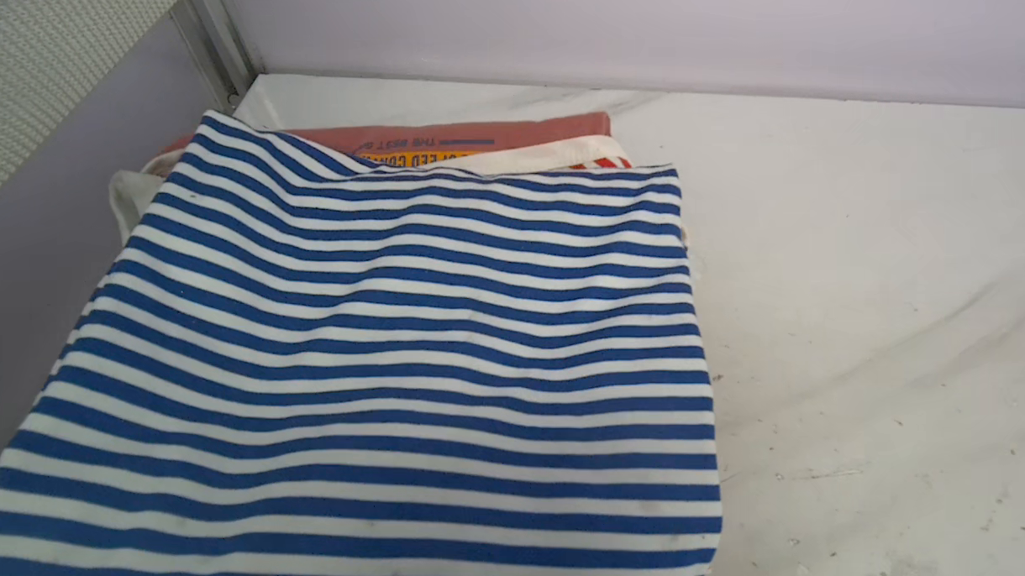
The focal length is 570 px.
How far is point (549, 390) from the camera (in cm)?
19.8
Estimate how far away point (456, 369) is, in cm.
19.7
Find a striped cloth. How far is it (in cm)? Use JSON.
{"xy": [379, 393], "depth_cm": 18.9}
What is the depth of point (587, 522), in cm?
17.6
